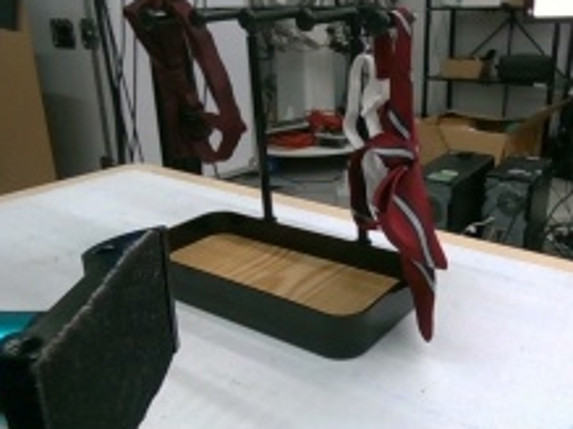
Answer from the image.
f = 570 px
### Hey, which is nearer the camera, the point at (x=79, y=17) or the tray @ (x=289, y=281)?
The tray @ (x=289, y=281) is the nearer one.

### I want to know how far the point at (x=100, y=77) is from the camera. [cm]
That's 220.0 cm.

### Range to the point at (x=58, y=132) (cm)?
245.6 cm, roughly.

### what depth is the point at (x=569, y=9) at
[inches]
The camera is 59.4 in from the point at (x=569, y=9).

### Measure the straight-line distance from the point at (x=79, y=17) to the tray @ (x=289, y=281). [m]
My estimate is 2.063 m.

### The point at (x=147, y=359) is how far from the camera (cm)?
About 8.9 cm.

